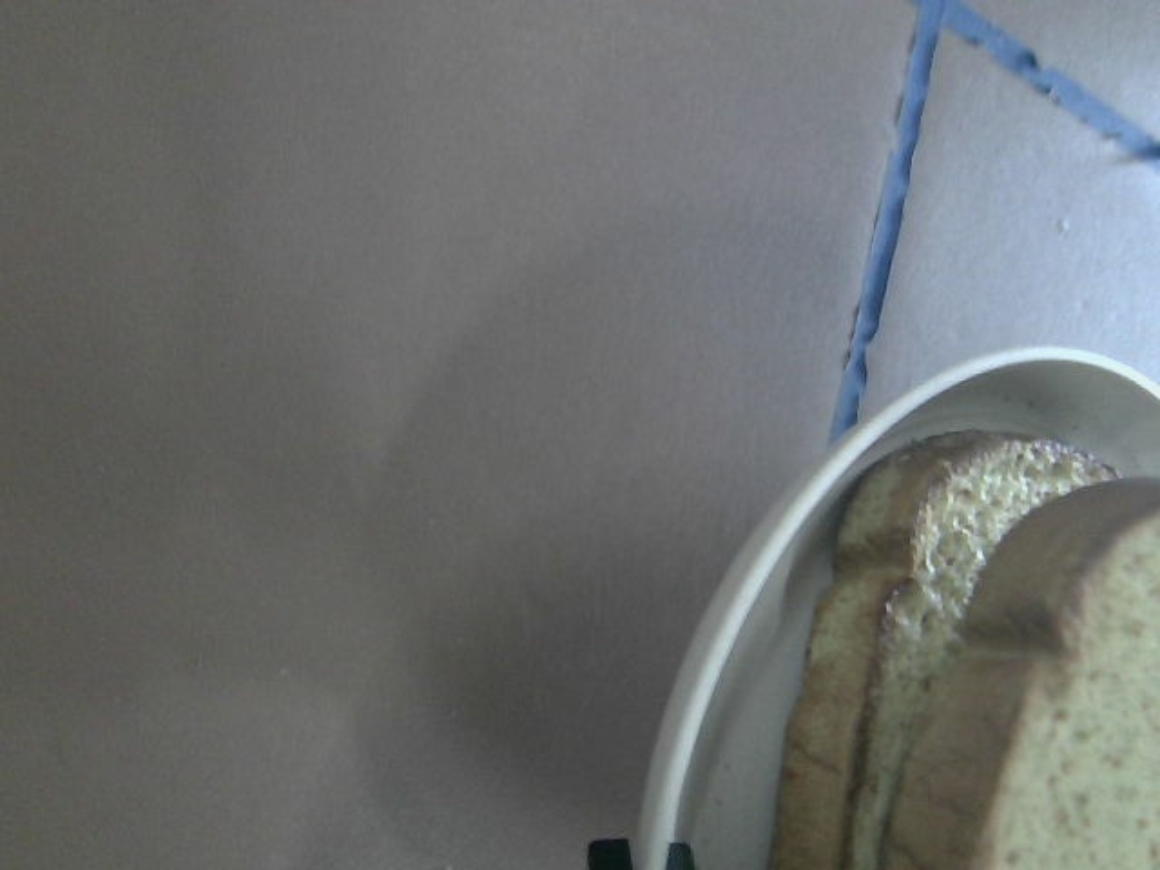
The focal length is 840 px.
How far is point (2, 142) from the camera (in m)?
0.147
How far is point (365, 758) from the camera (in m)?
0.186
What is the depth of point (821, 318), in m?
0.238
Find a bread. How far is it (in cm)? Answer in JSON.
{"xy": [932, 508], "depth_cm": 16.1}
